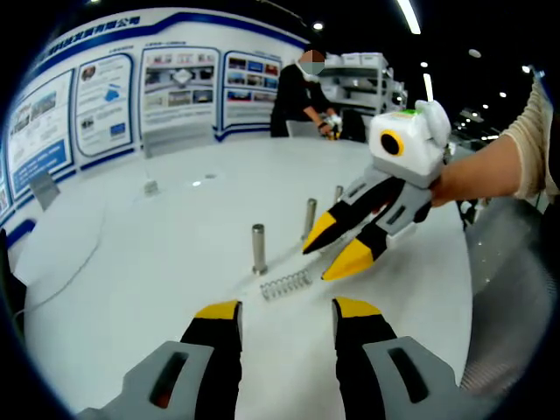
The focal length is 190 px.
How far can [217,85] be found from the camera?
1723 millimetres

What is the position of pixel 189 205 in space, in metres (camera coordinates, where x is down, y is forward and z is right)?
(-0.017, 0.322, -0.178)

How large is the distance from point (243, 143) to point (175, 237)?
91.0 centimetres

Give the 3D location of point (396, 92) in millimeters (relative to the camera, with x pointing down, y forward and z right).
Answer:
(-2266, 2413, 2118)

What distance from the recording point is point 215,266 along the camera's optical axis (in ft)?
0.647

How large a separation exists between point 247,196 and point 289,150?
0.545 metres

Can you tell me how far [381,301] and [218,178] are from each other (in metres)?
0.444

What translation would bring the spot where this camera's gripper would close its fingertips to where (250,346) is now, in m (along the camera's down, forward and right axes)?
(0.049, 0.005, -0.030)

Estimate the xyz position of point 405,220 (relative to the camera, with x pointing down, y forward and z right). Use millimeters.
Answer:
(6, 139, 109)

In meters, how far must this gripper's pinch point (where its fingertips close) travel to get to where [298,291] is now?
0.063

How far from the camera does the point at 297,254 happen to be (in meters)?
0.225

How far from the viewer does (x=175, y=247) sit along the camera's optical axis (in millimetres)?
217

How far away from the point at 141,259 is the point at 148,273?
32mm

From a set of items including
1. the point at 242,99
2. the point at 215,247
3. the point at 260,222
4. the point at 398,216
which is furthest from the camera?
the point at 242,99

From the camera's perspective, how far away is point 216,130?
6.609ft

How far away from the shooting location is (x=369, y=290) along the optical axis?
174 millimetres

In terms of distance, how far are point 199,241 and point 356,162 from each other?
0.704 m

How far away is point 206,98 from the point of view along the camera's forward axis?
172.4 centimetres

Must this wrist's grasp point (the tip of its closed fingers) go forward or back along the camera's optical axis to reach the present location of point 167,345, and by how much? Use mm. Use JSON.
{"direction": "back", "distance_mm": 66}

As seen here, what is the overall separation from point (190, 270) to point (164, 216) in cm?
15.2

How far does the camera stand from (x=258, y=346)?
0.396ft

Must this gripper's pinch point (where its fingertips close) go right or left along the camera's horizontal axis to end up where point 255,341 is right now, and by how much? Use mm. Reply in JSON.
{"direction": "left", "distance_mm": 26}

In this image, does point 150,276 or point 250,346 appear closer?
point 250,346

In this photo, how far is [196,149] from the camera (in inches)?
34.80

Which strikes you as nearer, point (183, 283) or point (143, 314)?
point (143, 314)

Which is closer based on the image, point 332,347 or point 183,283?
point 332,347

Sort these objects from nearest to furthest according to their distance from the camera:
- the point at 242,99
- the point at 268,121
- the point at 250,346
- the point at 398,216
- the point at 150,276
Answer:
the point at 250,346
the point at 398,216
the point at 150,276
the point at 242,99
the point at 268,121
